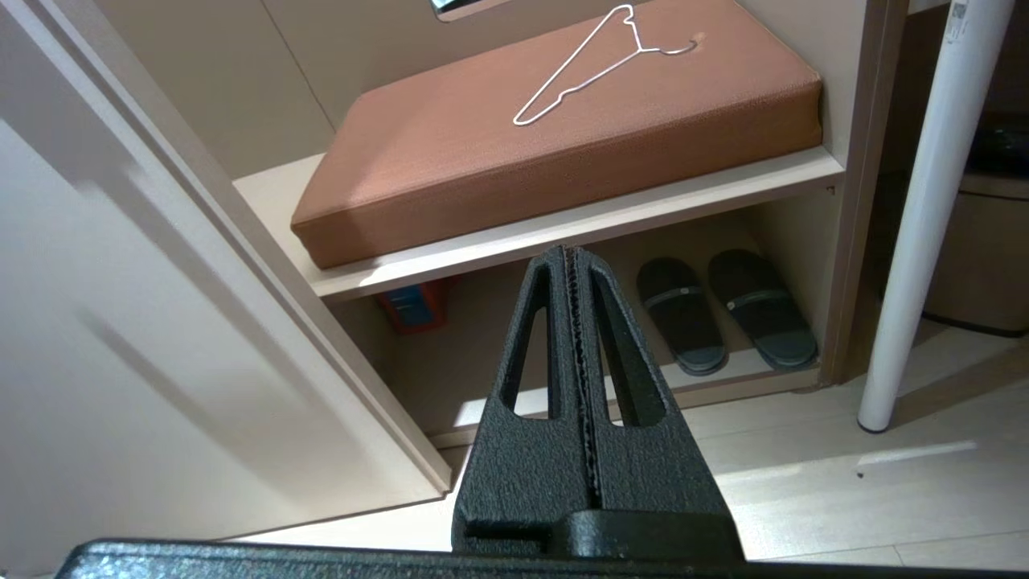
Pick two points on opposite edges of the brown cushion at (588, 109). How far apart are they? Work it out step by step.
True size ~ 65.7 cm
Endpoints: (312, 179), (798, 57)
Apparent size = sqrt((798 - 312)**2 + (179 - 57)**2) = 501 px
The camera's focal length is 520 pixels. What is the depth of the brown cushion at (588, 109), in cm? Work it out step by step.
Depth = focal length * true size / apparent size = 520 * 65.7 / 501 = 68.2 cm
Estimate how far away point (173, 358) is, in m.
0.65
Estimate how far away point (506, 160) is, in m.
0.63
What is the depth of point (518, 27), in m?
0.92
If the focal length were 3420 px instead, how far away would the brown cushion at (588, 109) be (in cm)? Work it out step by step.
Depth = focal length * true size / apparent size = 3420 * 65.7 / 501 = 448.5 cm
